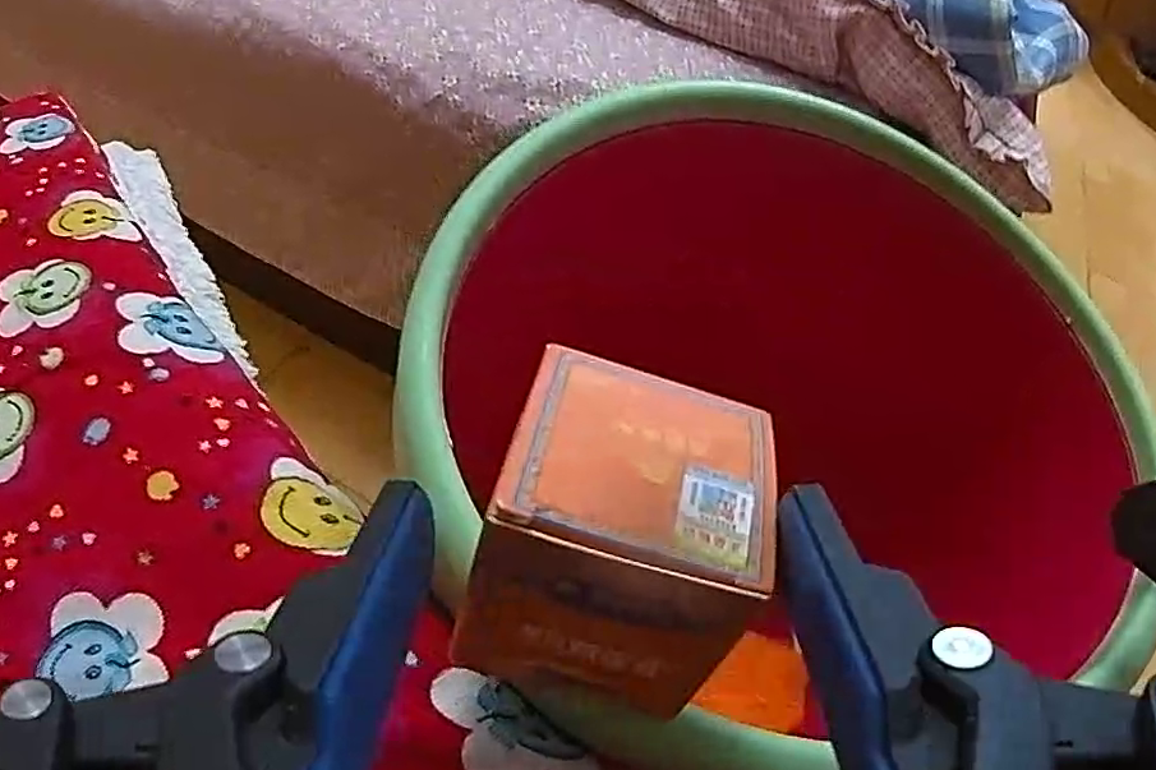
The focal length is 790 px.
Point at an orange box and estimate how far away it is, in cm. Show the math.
Location: (620, 573)
Edges: (491, 499), (772, 588)
Apparent size = sqrt((772 - 491)**2 + (588 - 499)**2) = 295 px
Real size ~ 4.2 cm
Distance = focal length * real size / apparent size = 790 * 4.2 / 295 = 11.2 cm
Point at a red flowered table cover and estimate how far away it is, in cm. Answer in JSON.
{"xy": [9, 459], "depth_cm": 17.0}
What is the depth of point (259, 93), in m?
0.65
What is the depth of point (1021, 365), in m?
0.28
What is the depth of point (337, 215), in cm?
69.2
